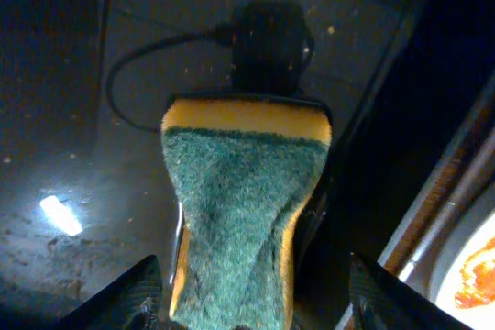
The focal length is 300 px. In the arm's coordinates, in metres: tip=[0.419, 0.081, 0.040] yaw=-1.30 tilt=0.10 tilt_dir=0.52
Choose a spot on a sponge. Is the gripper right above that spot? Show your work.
Sponge: pixel (237, 211)
Spot straight below the gripper: (256, 249)
Error right in the image ~ -0.007 m
Error up in the image ~ 0.016 m
Image right, in the arm's axes = (cos(yaw), sin(yaw)) = (cos(-1.30), sin(-1.30)) = (0.267, -0.964)
Image up, in the arm's axes = (-sin(yaw), cos(yaw)) = (0.964, 0.267)
Move = error right * image right + error up * image up = -0.007 * (0.267, -0.964) + 0.016 * (0.964, 0.267) = (0.014, 0.011) m
Target = tip + move = (0.419, 0.081) + (0.014, 0.011) = (0.433, 0.092) m
Length of the move = sqrt(0.014**2 + 0.011**2) = 0.018 m
Lined up (within 0.02 m)? 0.018 < 0.02, so yes
